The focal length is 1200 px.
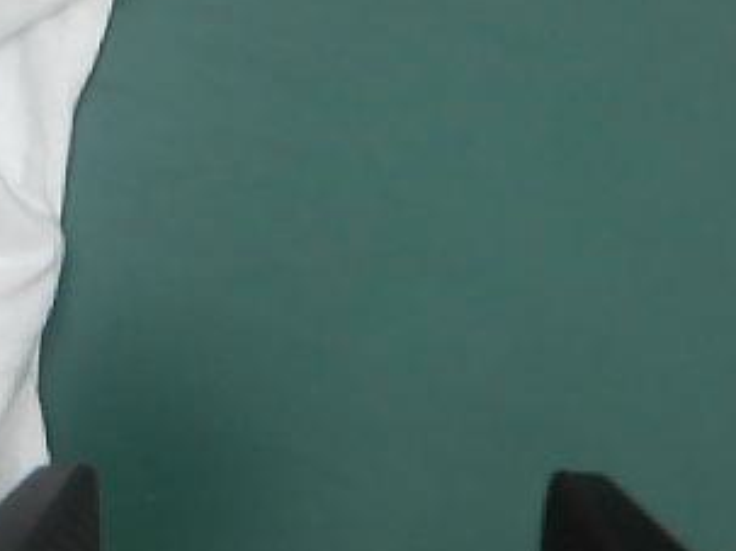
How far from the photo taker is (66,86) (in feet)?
1.06

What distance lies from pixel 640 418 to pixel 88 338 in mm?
159

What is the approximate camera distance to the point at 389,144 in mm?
345

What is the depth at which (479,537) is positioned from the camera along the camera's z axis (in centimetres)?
33.9

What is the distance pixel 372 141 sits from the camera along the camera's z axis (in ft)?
1.13

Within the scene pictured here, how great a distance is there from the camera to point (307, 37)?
343 mm

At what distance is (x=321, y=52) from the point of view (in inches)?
13.54

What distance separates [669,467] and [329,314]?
0.354 feet

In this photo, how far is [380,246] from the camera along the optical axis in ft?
1.12

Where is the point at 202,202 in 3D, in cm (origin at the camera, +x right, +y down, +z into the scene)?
(-4.6, -2.0, 33.2)

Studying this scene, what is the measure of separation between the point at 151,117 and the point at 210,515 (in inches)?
4.35

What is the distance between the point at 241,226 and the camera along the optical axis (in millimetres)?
333

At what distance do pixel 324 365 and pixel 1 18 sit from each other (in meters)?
0.13

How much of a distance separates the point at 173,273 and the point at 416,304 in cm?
6.9

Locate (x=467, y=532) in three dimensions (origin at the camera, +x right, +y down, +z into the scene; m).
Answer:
(0.027, 0.071, 0.338)

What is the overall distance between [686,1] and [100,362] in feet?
0.68

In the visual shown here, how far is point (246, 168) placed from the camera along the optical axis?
0.34 m

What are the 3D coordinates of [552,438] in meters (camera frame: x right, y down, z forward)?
(0.052, 0.046, 0.346)
